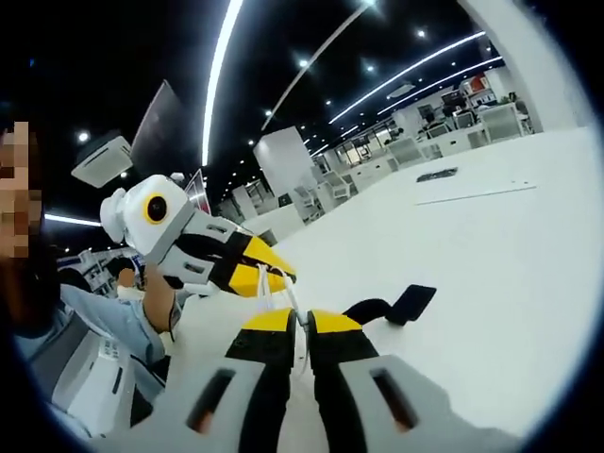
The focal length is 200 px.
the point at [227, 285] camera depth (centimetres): 15.8
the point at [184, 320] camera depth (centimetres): 39.6
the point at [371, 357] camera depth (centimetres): 6.5
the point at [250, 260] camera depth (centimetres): 17.0
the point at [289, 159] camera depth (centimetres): 523.4
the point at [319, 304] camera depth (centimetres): 24.9
